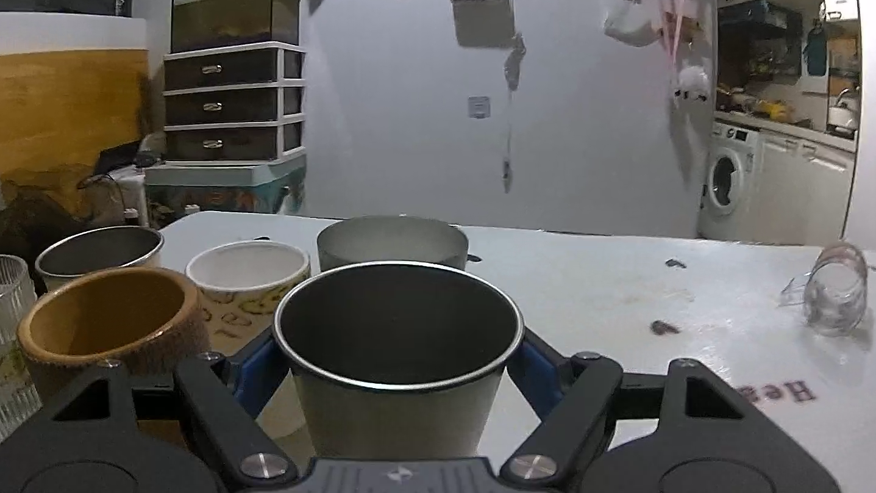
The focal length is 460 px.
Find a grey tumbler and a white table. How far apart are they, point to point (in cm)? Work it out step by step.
Grey tumbler: pixel (394, 246), depth: about 22.5 cm
White table: pixel (613, 289), depth: about 40.4 cm
Gap across the image: about 21.6 cm
Depth gap = 40.4 - 22.5 = 17.9 cm
Total distance = sqrt(gap across the image^2 + depth gap^2) = sqrt(21.6^2 + 17.9^2) = 28.1 cm
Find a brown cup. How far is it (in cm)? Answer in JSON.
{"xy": [107, 326], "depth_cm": 15.0}
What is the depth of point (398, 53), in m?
1.084
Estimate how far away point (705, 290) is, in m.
0.389
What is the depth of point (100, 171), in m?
1.006
